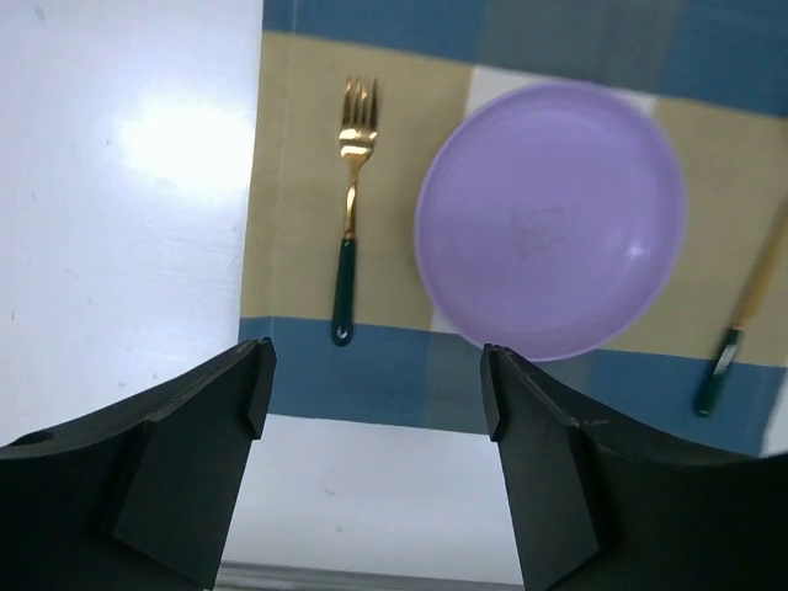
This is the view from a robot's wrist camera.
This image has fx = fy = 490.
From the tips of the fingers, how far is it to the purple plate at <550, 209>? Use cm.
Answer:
25.8 cm
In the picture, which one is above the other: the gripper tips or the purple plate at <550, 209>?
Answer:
The purple plate at <550, 209>
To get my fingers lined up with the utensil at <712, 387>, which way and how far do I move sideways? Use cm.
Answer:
27.8 cm to the right
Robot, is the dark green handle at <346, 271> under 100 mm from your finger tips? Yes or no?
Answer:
No
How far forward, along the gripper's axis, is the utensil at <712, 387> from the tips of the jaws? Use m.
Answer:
0.124 m
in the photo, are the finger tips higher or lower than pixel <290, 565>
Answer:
Higher
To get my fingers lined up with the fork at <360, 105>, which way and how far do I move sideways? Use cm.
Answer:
1.9 cm to the left
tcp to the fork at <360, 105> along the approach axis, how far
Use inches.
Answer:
9.1 in
